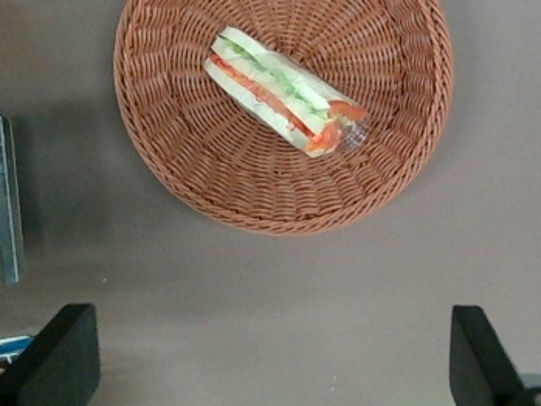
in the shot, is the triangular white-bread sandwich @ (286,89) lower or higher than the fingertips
Higher
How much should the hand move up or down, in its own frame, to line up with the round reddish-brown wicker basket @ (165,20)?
Up by 8.0 cm
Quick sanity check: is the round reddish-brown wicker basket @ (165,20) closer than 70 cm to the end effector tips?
Yep
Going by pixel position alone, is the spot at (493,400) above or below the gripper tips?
Below
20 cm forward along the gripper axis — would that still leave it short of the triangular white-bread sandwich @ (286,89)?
Yep
